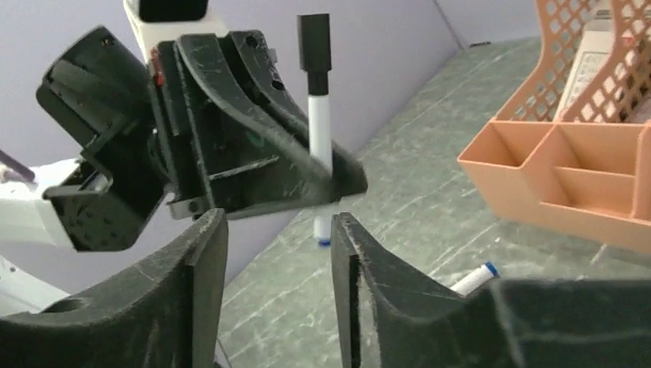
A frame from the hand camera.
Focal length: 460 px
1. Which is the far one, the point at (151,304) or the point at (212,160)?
The point at (212,160).
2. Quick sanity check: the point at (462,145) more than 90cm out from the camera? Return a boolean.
False
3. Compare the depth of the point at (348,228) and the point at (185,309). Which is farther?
The point at (348,228).
